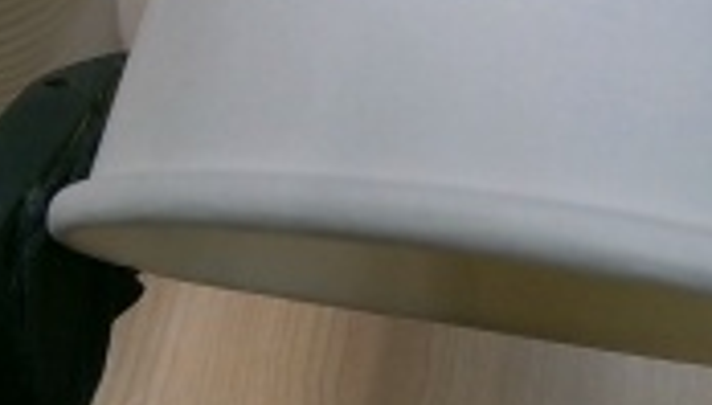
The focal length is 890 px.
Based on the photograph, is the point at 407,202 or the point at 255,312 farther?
the point at 255,312

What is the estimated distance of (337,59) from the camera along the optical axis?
0.202 ft

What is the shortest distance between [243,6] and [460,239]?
1.02 inches

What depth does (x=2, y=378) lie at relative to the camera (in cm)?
7.6

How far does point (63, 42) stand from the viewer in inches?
8.07

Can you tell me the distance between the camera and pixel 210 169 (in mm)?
64

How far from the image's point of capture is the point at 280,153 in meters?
0.061

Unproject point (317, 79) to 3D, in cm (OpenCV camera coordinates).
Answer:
(-0.3, -0.9, 6.2)

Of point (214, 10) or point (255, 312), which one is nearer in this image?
point (214, 10)

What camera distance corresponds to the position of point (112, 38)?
0.780 ft

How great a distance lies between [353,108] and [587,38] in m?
0.016

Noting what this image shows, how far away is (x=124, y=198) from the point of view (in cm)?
6.7

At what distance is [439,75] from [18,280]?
3.9 cm

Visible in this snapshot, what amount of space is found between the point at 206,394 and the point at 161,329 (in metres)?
0.020

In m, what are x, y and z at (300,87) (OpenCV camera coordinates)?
(-0.004, -0.008, 0.062)

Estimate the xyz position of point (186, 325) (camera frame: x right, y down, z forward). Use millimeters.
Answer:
(-43, 30, 226)

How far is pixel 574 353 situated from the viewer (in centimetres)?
24.2

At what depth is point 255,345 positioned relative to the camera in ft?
0.747

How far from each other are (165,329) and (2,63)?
0.076 m

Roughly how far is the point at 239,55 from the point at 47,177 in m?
0.025
